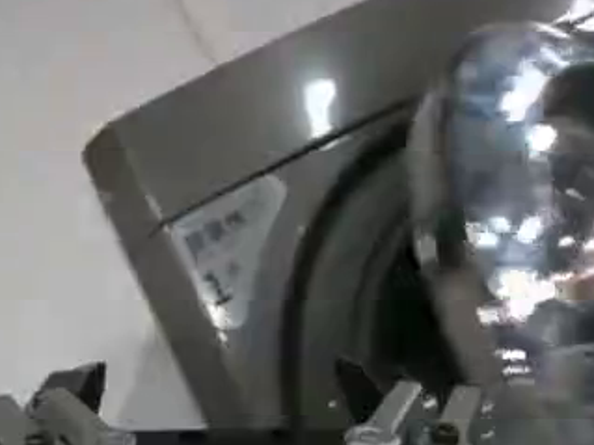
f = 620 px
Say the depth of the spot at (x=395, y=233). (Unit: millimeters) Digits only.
637
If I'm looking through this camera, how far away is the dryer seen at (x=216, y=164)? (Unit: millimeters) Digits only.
645
